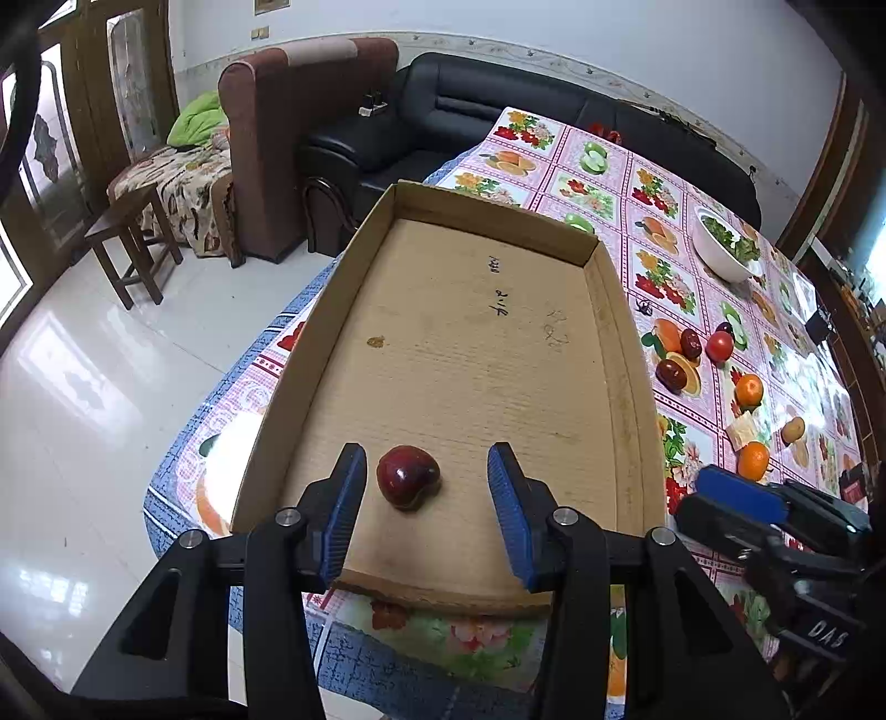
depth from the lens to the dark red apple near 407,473 149 millimeters.
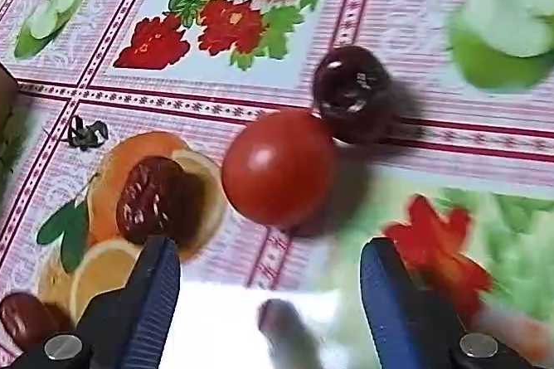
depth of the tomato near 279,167 137 millimeters.
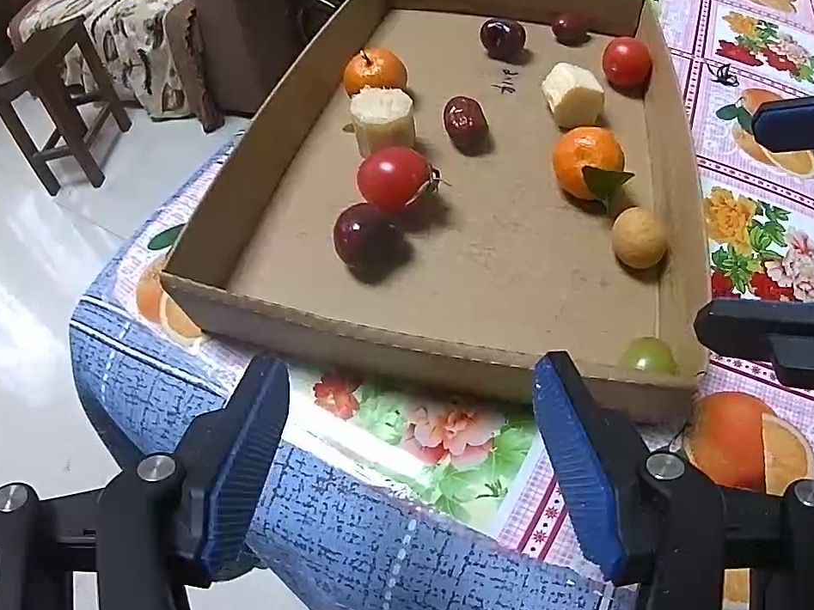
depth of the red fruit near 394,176 227 millimeters.
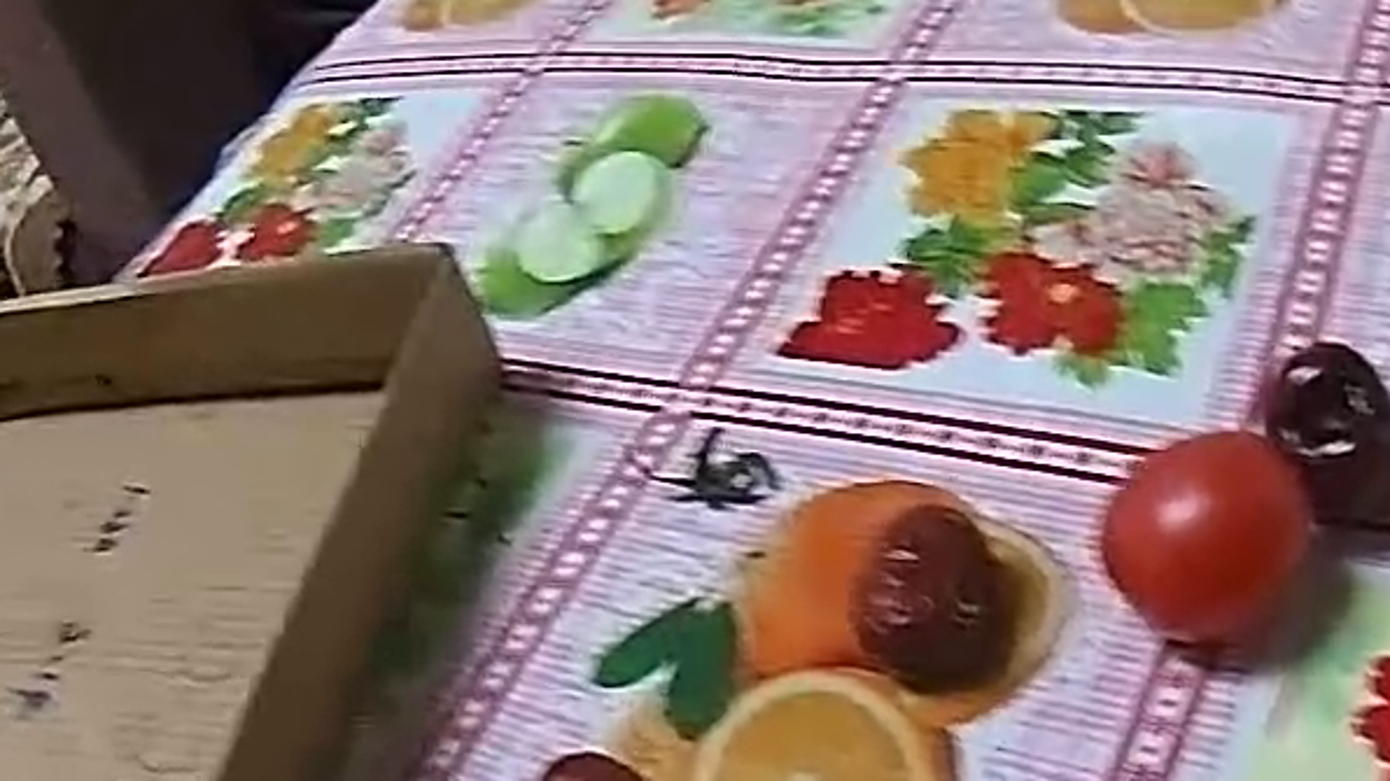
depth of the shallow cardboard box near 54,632 312 millimeters.
